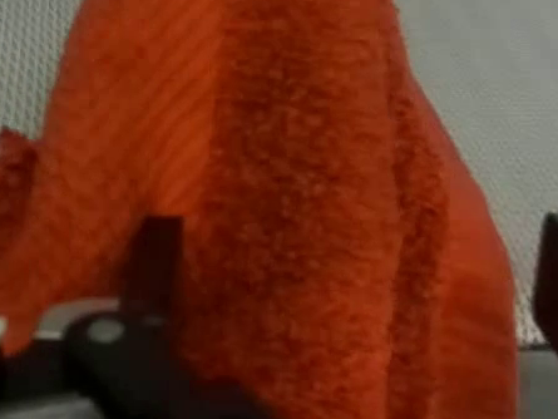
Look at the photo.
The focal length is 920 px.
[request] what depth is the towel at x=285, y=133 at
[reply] 148 millimeters
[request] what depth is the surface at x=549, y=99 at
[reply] 266 millimeters
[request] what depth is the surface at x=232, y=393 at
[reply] 105 millimeters
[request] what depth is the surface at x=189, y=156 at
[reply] 144 millimeters
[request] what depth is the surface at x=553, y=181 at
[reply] 240 millimeters
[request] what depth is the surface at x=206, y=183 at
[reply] 144 millimeters
